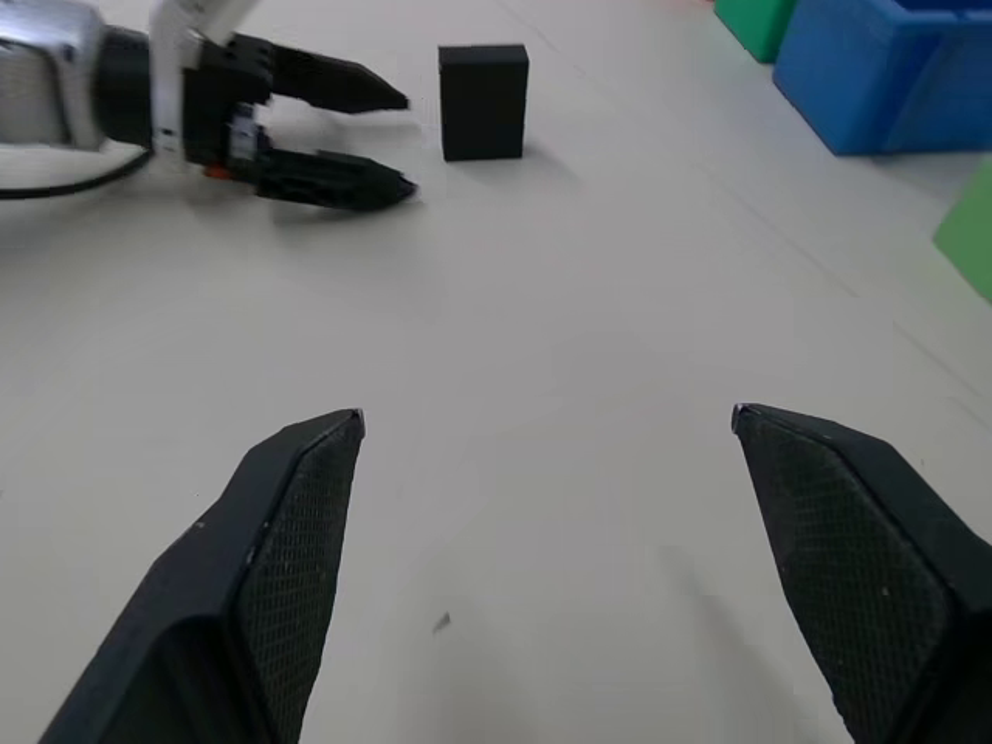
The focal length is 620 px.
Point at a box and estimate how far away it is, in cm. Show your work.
Location: (482, 99)
Edges: (441, 104), (526, 101)
Apparent span = sqrt((526 - 441)**2 + (104 - 101)**2) = 85 px
Real span ~ 4.6 cm
Depth = focal length * real span / apparent span = 620 * 4.6 / 85 = 33.6 cm
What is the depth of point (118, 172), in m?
0.329
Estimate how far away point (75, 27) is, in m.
0.267
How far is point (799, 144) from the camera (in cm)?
37.3
